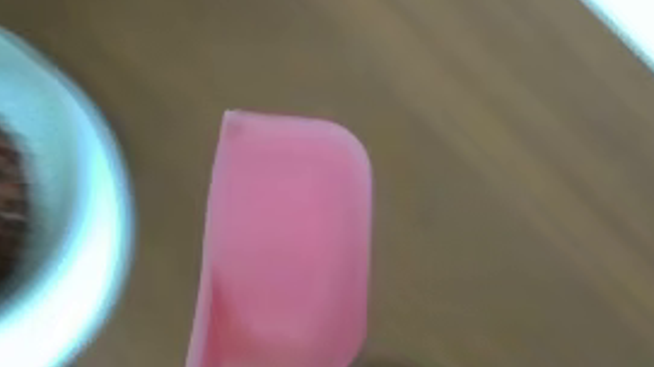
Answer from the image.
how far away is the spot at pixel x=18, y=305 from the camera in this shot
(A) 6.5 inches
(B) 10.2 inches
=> B
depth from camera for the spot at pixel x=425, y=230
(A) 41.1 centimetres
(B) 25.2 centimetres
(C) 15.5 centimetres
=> A
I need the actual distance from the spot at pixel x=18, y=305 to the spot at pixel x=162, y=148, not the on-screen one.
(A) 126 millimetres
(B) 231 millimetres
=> A
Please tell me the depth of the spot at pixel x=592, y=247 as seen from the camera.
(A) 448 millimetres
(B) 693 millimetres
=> A
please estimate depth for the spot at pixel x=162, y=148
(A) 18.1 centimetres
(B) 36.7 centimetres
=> B
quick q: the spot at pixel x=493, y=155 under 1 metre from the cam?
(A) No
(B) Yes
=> B
